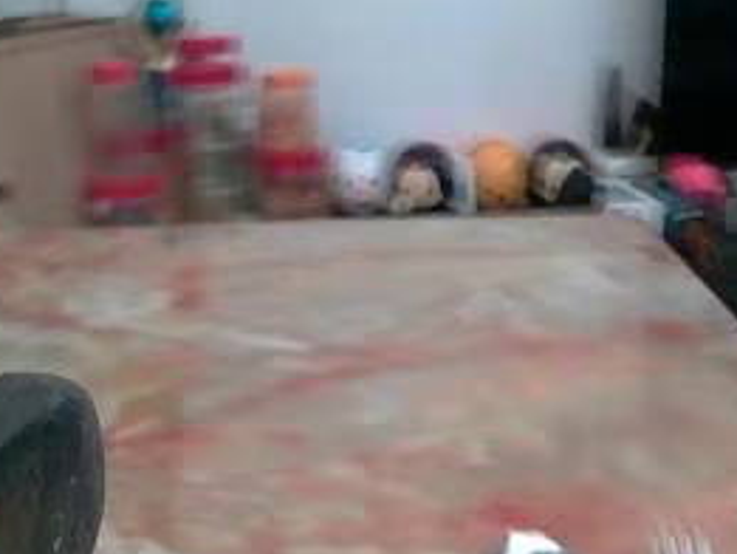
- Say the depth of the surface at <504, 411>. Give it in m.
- Somewhere near 0.59 meters.
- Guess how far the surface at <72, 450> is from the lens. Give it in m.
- 0.09 meters from the camera.
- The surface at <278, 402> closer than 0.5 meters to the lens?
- no
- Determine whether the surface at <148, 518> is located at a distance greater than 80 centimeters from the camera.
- no
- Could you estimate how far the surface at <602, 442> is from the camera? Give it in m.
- About 0.55 meters.
